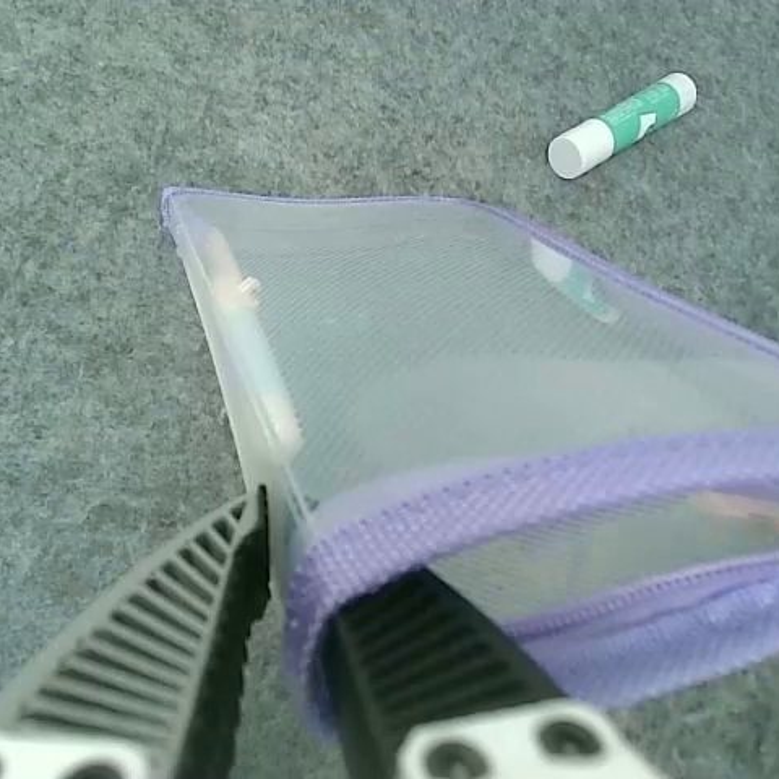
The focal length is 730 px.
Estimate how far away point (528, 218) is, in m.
0.34
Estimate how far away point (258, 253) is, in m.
0.25
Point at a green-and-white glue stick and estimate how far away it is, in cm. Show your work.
Position in the image: (598, 138)
Endpoints: (612, 108), (633, 144)
Size in the image = sqrt((633 - 612)**2 + (144 - 108)**2) = 42 px
Physical size ~ 2.1 cm
Distance = focal length * physical size / size in the image = 730 * 2.1 / 42 = 36.5 cm
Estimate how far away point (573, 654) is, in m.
0.13
